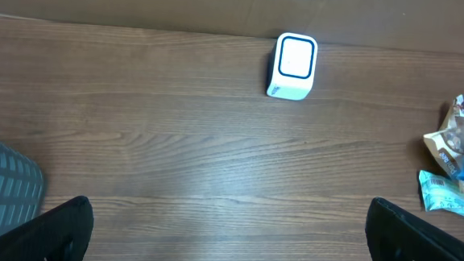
Looking at the gripper, is the grey basket at pixel column 6, row 181 off to its left or its right?
Answer:
Left.
how far ahead of the gripper tips is the grey basket at pixel column 6, row 181 along its axis
Measure in cm.
Answer:
Approximately 19.1 centimetres.
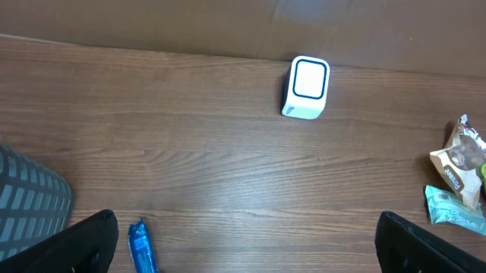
Looking at the gripper, is the grey basket at pixel column 36, row 196 off to its left or its right?
Answer:
Left.
how far ahead of the gripper tips is the grey basket at pixel column 36, row 196 along its axis
Measure in cm.
Answer:
Approximately 19.1 centimetres.
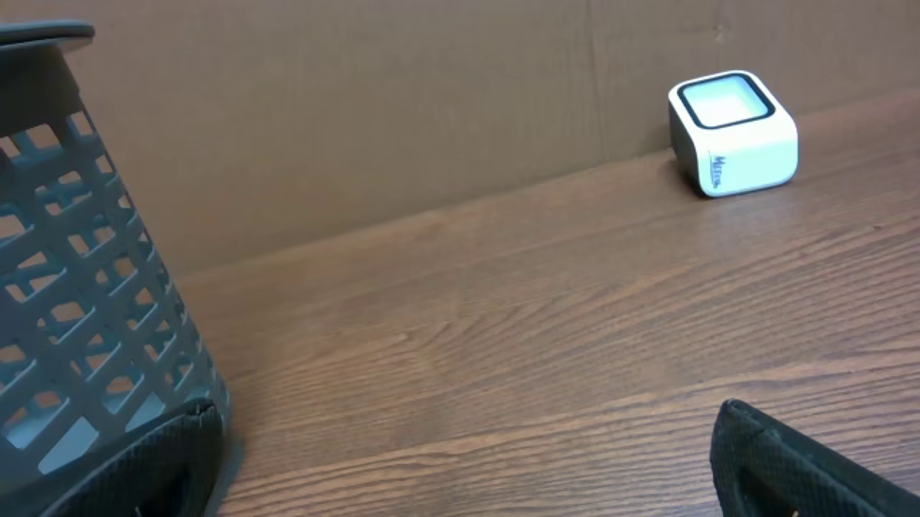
Looking at the gripper, is the grey basket at pixel column 107, row 361 off to its left or its right?
Answer:
Left.
how far ahead of the gripper tips is the grey basket at pixel column 107, row 361 along its axis
Measure in cm.
Answer:
Approximately 10.7 centimetres.
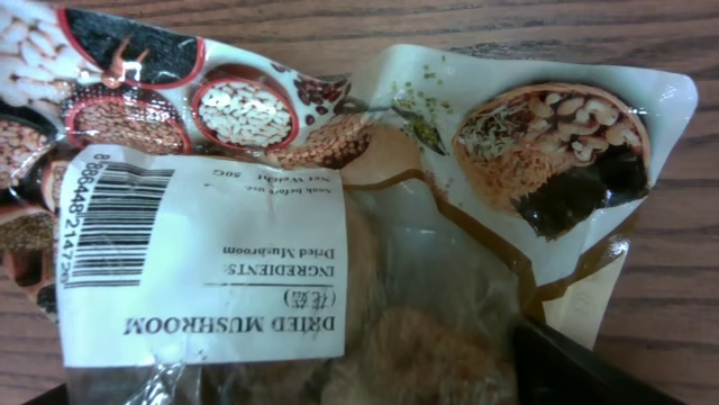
Looking at the gripper, is the packet at pixel column 488, row 159 off to its left or its right?
Answer:
Right.
how far ahead of the gripper tips is the packet at pixel column 488, row 159 along its axis
Measure in cm.
Answer:
Approximately 1.1 centimetres.
